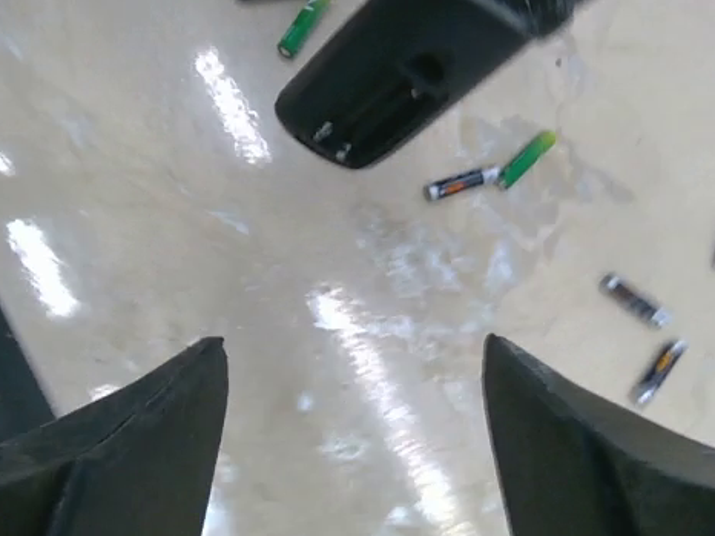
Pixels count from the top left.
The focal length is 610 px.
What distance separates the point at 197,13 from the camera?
33.0 centimetres
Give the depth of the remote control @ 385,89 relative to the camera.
19.6 centimetres
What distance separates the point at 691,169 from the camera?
37.2 centimetres
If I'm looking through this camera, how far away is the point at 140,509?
9.0 centimetres
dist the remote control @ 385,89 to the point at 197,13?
18.5 centimetres
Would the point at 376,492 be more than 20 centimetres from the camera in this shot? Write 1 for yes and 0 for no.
1
